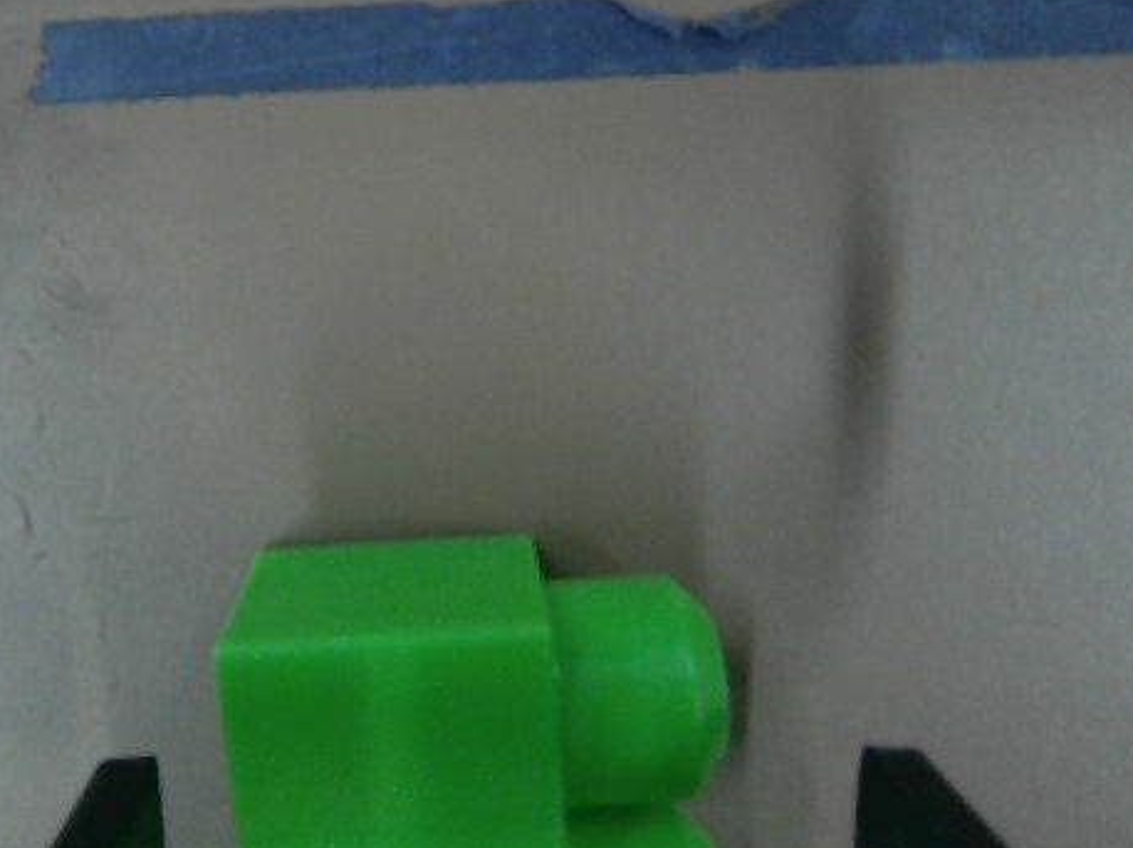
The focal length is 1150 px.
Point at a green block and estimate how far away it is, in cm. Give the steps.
Pixel: (431, 700)
Endpoints: (229, 758), (723, 744)
Size in pixels = √((723 - 229)² + (758 - 744)²) = 494 px
Actual size ≈ 5.7 cm
Depth = focal length × actual size / size in pixels = 1150 × 5.7 / 494 = 13.3 cm
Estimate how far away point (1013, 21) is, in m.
0.141
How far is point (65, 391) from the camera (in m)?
0.156
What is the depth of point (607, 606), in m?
0.138
